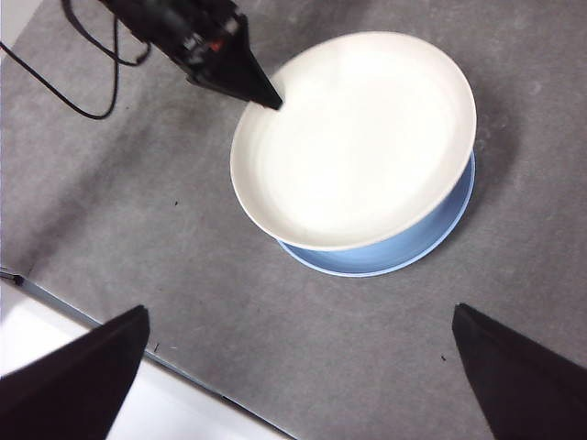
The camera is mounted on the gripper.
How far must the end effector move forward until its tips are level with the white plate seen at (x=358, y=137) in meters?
0.267 m
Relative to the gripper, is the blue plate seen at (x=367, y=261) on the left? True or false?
False
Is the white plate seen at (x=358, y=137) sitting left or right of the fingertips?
Right
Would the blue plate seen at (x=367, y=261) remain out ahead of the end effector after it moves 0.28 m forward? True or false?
False
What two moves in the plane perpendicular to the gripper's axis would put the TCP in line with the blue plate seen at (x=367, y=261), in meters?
Right: 0.058 m, down: 0.096 m
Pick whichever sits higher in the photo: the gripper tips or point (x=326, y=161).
Point (x=326, y=161)
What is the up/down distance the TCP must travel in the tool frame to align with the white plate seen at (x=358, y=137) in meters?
Up: 0.006 m
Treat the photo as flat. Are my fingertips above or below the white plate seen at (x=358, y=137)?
Below
